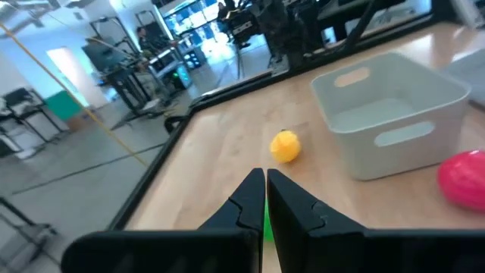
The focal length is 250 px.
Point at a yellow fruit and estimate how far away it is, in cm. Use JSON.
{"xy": [286, 146], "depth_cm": 37.3}
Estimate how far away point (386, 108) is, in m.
0.40
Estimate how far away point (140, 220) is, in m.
0.43
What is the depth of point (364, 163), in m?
0.29
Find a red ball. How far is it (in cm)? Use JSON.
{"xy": [464, 178], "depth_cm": 21.4}
